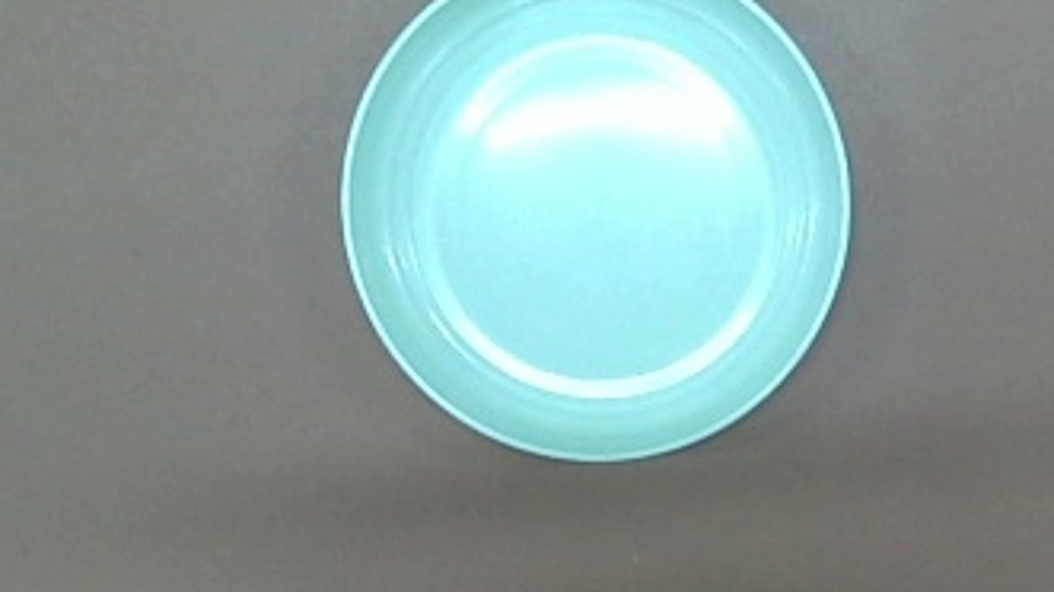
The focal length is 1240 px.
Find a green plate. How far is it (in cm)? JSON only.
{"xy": [597, 205], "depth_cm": 49.9}
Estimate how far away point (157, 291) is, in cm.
50.7
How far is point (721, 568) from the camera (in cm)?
53.5
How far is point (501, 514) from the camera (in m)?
0.529
